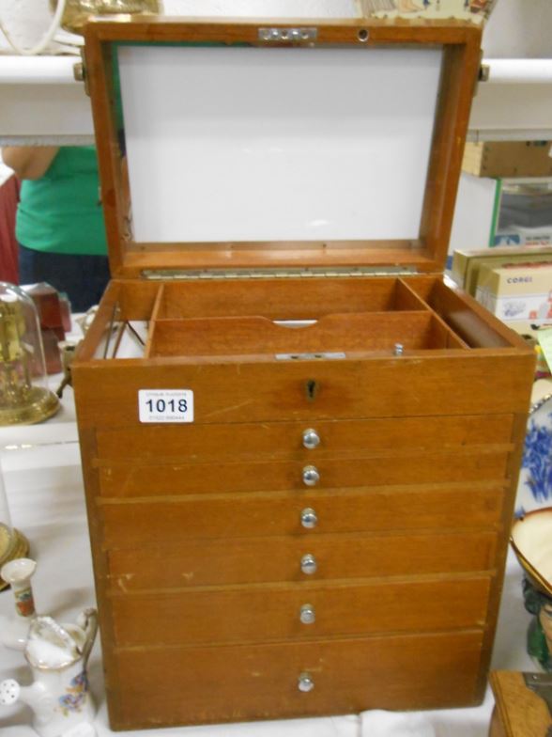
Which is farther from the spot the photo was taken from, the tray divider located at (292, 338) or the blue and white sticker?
The tray divider is farther.
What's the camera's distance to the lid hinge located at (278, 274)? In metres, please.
The lid hinge located at (278, 274) sits about 0.920 m away.
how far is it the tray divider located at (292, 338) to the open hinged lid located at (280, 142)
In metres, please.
0.187 m
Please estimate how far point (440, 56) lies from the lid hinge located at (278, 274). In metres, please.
0.237 m or so.
